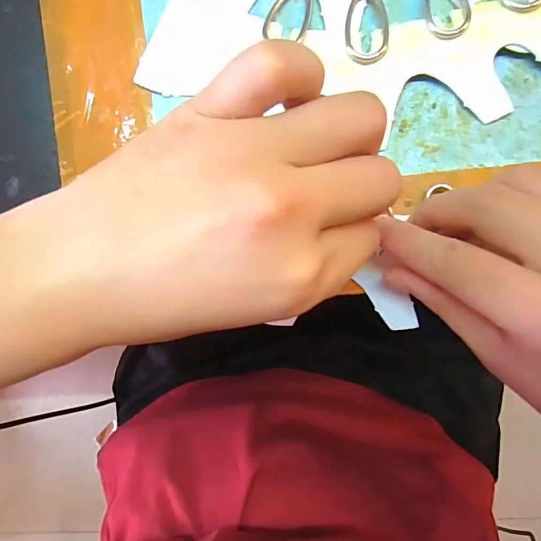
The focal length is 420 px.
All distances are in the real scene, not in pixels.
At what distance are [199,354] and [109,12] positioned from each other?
26.3 cm

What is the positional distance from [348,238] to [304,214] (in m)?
0.026

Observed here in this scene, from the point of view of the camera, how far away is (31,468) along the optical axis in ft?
3.312

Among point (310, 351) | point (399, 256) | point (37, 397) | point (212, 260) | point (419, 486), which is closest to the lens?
point (212, 260)

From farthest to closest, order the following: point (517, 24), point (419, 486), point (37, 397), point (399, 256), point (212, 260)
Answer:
point (37, 397) > point (419, 486) > point (517, 24) > point (399, 256) > point (212, 260)

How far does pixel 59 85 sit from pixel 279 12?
4.48 inches

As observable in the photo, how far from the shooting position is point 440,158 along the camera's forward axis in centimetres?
19.6

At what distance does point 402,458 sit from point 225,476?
0.137 metres

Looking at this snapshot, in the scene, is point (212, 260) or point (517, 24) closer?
point (212, 260)

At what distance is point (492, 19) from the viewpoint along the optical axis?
186 mm

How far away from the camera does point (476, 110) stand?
0.193m

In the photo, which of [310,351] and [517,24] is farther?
[310,351]

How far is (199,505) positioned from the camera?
0.299 meters

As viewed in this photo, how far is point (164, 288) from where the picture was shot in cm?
11.9

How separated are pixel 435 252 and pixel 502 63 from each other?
0.355 feet

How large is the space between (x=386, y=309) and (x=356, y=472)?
0.171 meters

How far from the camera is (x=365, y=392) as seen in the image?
37.5 centimetres

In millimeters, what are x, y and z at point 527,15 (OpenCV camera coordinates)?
(114, -113, 185)

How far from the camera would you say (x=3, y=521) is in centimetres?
102.9

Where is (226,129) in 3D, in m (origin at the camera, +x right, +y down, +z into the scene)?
(-0.012, -0.039, 0.117)

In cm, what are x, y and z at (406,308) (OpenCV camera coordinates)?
(6.4, 1.8, 19.9)

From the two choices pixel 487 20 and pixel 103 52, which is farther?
pixel 103 52

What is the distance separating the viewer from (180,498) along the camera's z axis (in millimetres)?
304
